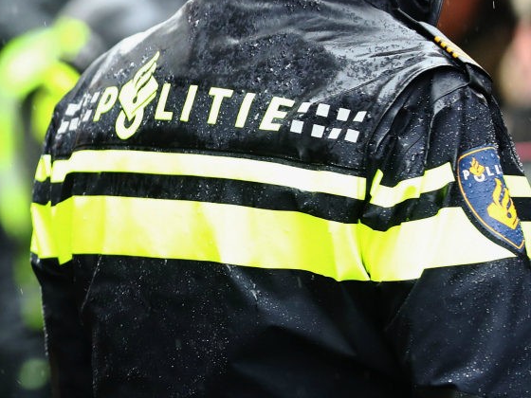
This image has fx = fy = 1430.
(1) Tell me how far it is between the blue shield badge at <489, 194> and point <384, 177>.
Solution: Best guess: 0.4 feet.
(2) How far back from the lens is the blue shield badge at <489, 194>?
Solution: The camera is 5.1 feet from the blue shield badge at <489, 194>.
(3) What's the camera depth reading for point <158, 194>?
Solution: Close to 5.6 feet.
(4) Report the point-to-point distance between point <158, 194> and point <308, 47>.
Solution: It comes to 0.8 feet.
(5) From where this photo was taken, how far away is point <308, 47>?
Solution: It's about 5.4 feet away.
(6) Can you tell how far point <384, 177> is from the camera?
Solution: I'd estimate 5.2 feet.
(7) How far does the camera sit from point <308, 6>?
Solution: About 5.5 feet from the camera.
